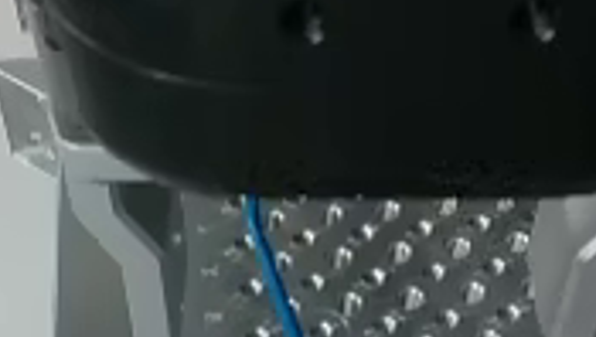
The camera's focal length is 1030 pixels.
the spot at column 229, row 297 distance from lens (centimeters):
32.5
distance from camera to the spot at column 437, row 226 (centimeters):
35.0
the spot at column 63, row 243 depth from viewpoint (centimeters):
34.1
